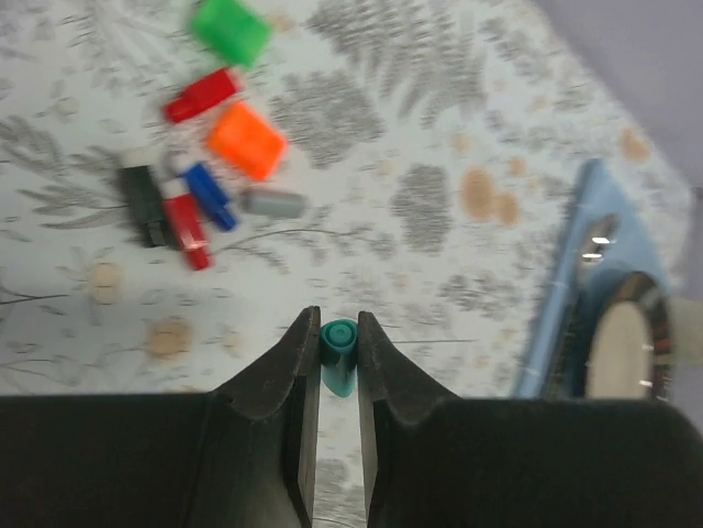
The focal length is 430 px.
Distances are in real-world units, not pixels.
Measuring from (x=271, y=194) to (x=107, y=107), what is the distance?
0.08 metres

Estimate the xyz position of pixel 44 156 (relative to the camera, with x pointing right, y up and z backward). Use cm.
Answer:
(-11.4, 4.2, -16.3)

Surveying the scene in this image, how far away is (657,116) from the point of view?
0.48m

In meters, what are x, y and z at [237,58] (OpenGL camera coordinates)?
(-0.048, 0.096, -0.196)

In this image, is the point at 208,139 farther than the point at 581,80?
No

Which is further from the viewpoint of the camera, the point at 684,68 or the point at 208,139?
the point at 684,68

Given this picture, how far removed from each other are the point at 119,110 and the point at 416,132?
177mm

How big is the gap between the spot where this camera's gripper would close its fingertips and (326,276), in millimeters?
95

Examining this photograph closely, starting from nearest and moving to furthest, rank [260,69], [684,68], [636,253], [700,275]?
[260,69] → [684,68] → [636,253] → [700,275]

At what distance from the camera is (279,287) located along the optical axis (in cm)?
22.6

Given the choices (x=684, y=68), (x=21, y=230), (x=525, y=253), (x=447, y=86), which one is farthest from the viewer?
(x=684, y=68)

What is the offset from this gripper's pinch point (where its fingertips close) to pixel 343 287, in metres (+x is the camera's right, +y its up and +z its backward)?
(0.002, 0.007, -0.101)

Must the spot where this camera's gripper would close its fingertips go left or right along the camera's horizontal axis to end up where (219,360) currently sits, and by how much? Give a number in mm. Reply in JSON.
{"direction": "left", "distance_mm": 58}

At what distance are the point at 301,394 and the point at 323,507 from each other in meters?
0.20

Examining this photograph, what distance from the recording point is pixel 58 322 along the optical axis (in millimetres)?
167

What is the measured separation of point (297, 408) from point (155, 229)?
135 millimetres

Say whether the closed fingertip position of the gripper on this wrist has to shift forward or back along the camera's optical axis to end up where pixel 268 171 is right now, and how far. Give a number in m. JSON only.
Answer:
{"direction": "forward", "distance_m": 0.056}

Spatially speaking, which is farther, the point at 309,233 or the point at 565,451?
the point at 309,233

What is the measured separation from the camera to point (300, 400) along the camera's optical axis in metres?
0.07

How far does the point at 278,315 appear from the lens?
0.23 m

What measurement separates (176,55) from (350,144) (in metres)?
0.10

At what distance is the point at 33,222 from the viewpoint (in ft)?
0.53

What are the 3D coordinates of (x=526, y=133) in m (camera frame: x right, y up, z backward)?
(0.155, 0.113, -0.361)

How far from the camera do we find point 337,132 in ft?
0.80

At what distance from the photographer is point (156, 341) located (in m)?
0.19

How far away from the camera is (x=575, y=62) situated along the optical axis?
1.335 ft

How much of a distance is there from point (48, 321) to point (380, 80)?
216 millimetres
